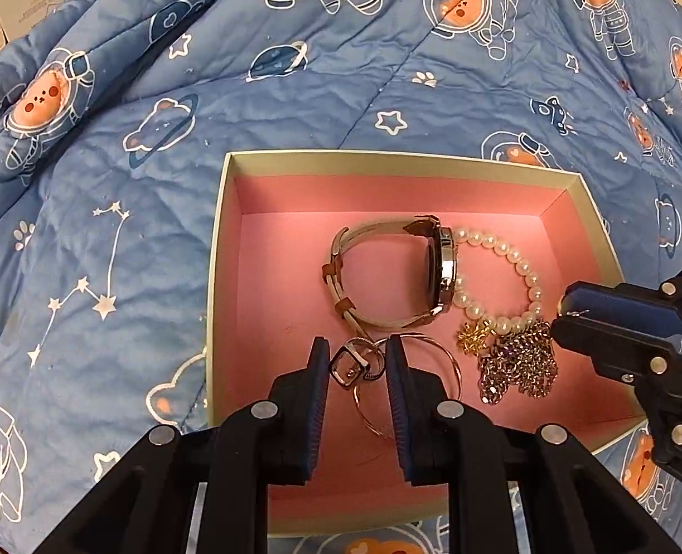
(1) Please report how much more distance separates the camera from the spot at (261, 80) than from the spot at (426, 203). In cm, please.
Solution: 3 centimetres.
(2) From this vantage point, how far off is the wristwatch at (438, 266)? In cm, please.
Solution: 15 centimetres.
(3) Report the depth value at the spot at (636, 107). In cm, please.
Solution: 29 centimetres.
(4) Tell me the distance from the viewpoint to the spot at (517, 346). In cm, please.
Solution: 16 centimetres.
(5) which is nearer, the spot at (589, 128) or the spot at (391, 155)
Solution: The spot at (391, 155).
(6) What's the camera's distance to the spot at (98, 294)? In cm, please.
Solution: 14 centimetres.
